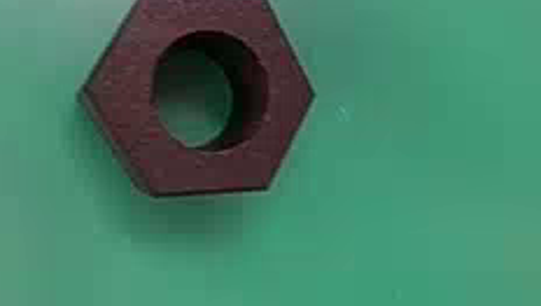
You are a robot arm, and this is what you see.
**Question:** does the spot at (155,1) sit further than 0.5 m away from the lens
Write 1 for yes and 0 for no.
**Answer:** 0

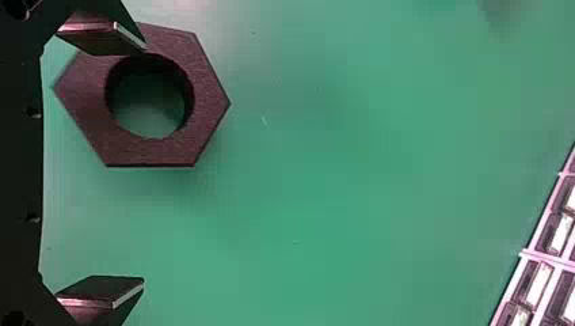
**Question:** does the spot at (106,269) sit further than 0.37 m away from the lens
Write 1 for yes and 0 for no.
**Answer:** 0

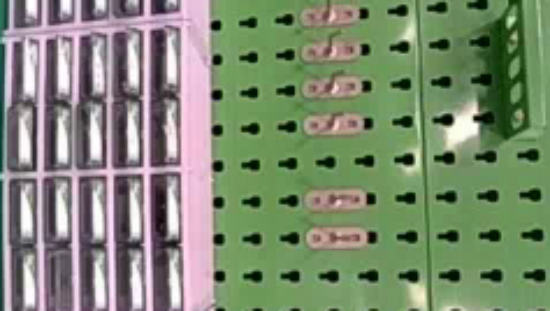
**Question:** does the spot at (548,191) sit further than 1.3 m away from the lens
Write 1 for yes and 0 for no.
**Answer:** 0

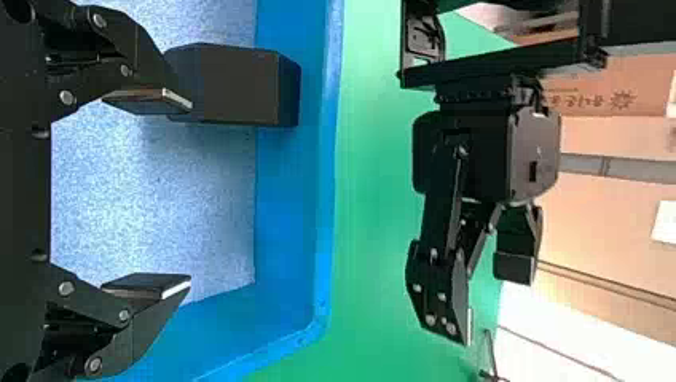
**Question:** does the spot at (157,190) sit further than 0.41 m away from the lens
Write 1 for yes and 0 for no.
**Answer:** 0

